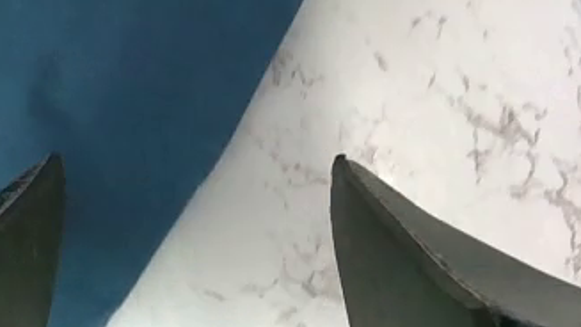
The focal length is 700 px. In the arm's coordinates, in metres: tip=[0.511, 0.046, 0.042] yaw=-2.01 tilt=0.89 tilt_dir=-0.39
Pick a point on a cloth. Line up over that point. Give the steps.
Cloth: pixel (95, 16)
Going straight down, the gripper lands at: (201, 166)
Offset right in the picture ≈ -0.025 m
Offset up in the picture ≈ 0.037 m
Picture right, in the arm's axes = (cos(yaw), sin(yaw)) = (cos(-2.01), sin(-2.01)) = (-0.425, -0.905)
Picture up, in the arm's axes = (-sin(yaw), cos(yaw)) = (0.905, -0.425)
Move = offset right × picture right + offset up × picture up = -0.025 × (-0.425, -0.905) + 0.037 × (0.905, -0.425) = (0.044, 0.007) m
New position = tip + move = (0.511, 0.046) + (0.044, 0.007) = (0.555, 0.053) m
Distance to move = √(0.044² + 0.007²) = 0.045 m
Lined up before moving (within 0.02 m)? 0.045 ≥ 0.02, so no
